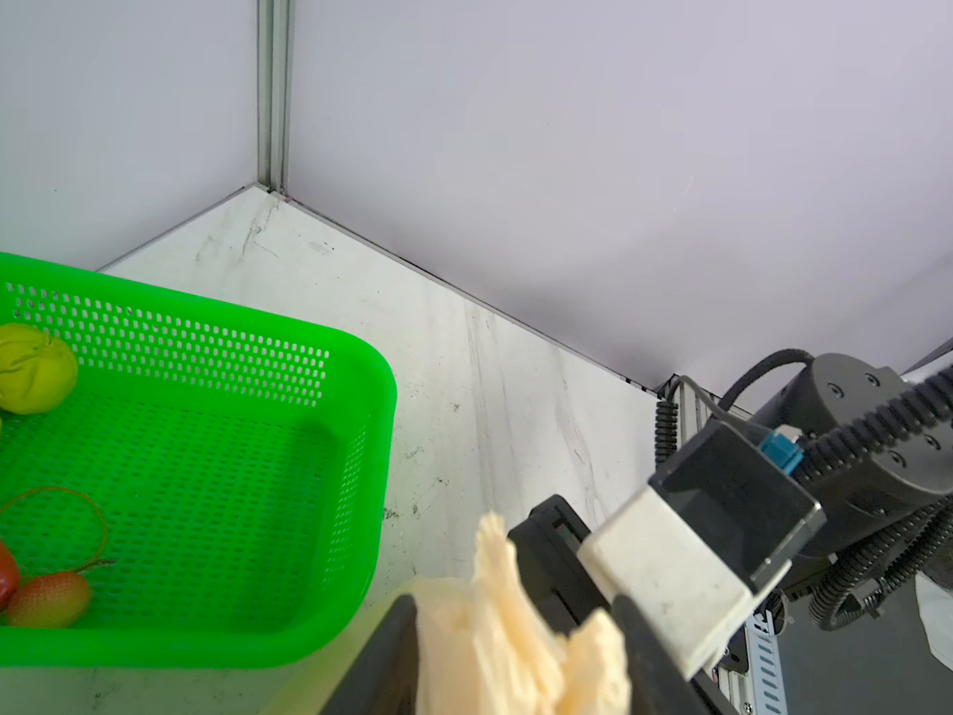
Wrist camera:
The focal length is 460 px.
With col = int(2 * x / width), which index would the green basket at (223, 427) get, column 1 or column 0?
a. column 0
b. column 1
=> a
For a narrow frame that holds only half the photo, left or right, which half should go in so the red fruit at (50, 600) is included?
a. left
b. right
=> a
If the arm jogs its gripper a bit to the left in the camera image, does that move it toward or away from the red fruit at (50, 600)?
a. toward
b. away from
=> a
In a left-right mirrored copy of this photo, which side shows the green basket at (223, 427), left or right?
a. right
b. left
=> a
